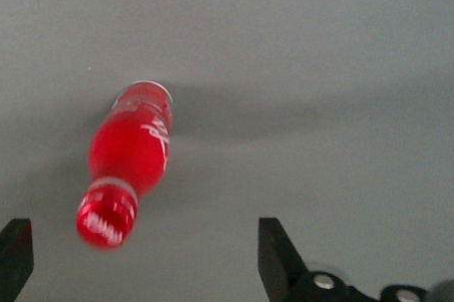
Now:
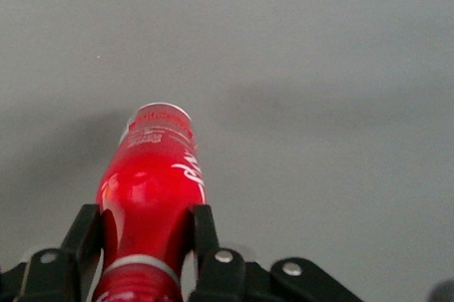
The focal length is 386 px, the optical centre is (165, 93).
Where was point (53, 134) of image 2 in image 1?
[48, 158]
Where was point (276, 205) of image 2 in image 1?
[318, 229]
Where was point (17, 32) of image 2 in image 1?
out of view
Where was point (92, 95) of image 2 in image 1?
[87, 112]
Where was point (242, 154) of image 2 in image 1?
[272, 171]
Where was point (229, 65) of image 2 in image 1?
[247, 65]
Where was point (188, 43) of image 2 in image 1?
[193, 43]
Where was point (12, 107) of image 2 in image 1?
[0, 131]
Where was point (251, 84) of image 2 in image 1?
[276, 86]
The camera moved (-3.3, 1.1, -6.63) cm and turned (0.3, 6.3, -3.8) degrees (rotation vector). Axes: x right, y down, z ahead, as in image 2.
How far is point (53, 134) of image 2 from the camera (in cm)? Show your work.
Match in image 1: (48, 158)
Lens distortion: small
Corrected for the turn = (48, 158) rotated by (-0.3, -6.3, 3.8) degrees = (-5, 153)
Disparity in x = -5 - 53 = -58 px
Pixels from centre = -5 - 165 = -170 px
Depth = (focal length * move right - pixels from centre * move ahead) / disparity = (386 * (-3.3) - (-170) * (-6.63)) / (-58) = (-1273.8 - 1127.1) / (-58) = -2400.9 / (-58) = 41.4 cm
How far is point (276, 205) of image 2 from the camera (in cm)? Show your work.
Match in image 1: (318, 229)
Lens distortion: small
Corrected for the turn = (318, 229) rotated by (-0.3, -6.3, 3.8) degrees = (262, 235)
Disparity in y = 235 - 205 = 30 px
Pixels from centre = 235 - 93 = 142 px
Depth = (focal length * move down - pixels from centre * move ahead) / disparity = (386 * 1.1 - 142 * (-6.63)) / 30 = (424.6 - (-941.46)) / 30 = 1366.06 / 30 = 45.5 cm
